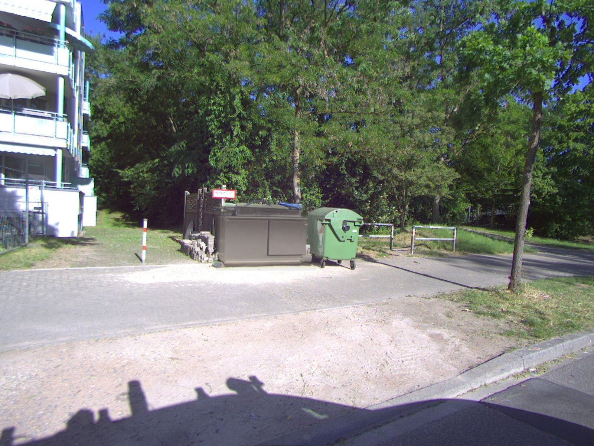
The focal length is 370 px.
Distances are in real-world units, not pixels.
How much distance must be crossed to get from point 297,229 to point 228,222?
2551mm

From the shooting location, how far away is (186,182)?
764 inches

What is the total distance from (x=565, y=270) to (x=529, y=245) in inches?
333

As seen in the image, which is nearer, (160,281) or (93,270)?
(160,281)

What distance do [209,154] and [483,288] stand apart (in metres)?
9.65

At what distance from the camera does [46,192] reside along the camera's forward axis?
44.8 ft

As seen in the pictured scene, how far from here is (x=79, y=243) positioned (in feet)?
35.2

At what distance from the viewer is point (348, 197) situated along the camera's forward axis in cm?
2162

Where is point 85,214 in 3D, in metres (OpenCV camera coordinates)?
(-13.20, -0.50, 22.20)

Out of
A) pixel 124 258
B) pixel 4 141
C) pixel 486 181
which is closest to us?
pixel 124 258

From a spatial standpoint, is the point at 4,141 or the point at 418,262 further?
the point at 4,141

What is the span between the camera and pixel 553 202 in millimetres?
25449

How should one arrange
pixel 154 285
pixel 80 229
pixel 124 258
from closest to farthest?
pixel 154 285
pixel 124 258
pixel 80 229

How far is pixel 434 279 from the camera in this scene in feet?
27.6

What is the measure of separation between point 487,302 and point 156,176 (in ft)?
56.6

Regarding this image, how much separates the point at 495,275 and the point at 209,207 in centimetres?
760

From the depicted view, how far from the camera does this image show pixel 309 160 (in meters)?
14.2

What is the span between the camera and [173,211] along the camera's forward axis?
2171 centimetres

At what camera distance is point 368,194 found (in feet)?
70.9

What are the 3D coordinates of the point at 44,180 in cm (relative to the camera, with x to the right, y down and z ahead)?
(-993, -162, 1392)

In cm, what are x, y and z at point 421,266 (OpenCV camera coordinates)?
(335, 114, 1006)

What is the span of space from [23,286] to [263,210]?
5655 mm
